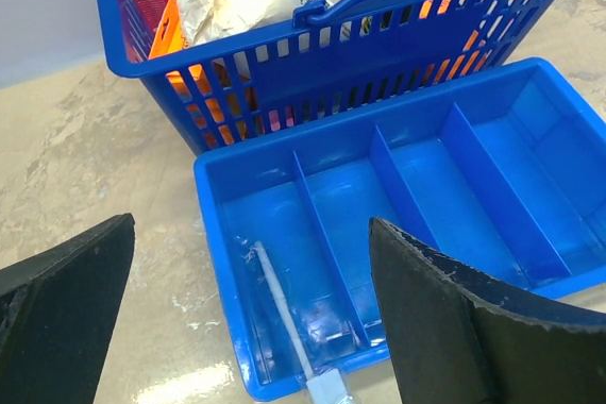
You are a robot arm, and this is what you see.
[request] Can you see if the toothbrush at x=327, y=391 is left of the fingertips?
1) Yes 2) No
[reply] 2) No
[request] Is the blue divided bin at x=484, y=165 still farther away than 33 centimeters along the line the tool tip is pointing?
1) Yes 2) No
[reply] 2) No
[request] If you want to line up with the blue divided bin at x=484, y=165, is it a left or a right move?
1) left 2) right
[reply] 2) right
